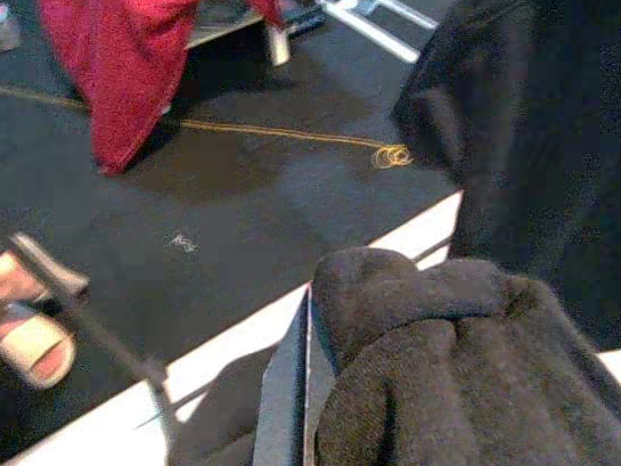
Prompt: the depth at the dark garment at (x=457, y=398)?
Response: That's 6.4 cm.

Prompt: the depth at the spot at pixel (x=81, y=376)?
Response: That's 94.4 cm.

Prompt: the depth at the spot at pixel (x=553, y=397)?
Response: That's 6.6 cm.

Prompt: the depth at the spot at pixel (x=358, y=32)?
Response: That's 161.5 cm.

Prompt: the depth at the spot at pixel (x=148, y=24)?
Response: That's 106.2 cm.

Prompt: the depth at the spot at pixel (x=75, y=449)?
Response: That's 86.7 cm.

